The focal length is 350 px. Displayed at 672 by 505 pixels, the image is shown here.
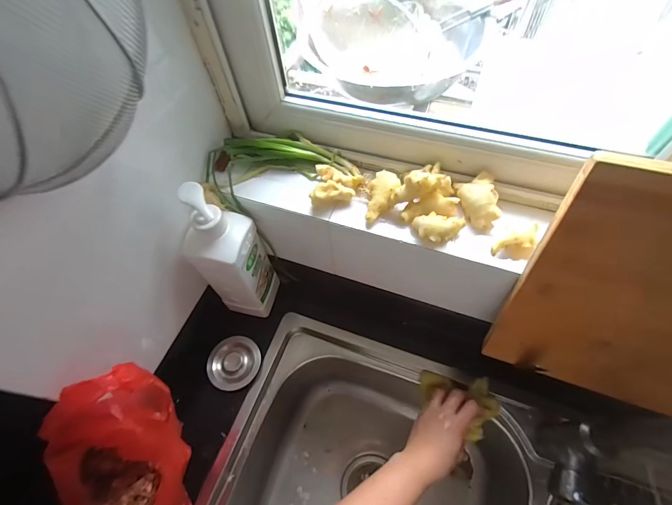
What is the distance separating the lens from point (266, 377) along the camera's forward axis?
1.846ft

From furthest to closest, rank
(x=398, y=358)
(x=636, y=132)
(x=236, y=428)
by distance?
(x=398, y=358) > (x=236, y=428) > (x=636, y=132)

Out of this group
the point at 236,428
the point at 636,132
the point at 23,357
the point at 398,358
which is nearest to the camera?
the point at 23,357

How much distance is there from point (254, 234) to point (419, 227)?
0.228 metres

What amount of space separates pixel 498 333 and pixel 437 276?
0.962 feet

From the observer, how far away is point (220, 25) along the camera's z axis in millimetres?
386

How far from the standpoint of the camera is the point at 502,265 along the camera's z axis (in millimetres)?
394

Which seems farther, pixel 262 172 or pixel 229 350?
pixel 229 350

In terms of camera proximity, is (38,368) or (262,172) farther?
(262,172)

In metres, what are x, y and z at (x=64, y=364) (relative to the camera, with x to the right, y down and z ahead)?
(-0.291, 0.120, 0.374)

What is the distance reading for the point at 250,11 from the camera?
37.0cm

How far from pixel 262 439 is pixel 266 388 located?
0.081 m

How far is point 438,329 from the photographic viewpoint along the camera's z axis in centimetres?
70.1

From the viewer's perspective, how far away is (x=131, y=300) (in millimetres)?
436

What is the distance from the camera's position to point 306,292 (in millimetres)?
678

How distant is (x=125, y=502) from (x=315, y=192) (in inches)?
17.70

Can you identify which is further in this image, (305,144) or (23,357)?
(305,144)

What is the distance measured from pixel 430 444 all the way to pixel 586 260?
29.5 cm

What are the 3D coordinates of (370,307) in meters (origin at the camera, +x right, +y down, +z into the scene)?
(0.068, 0.109, 0.699)

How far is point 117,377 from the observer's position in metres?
0.346

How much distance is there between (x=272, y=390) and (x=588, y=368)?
43.5 centimetres

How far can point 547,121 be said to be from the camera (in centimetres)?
53.2

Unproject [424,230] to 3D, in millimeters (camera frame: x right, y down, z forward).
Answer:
(102, -26, 398)
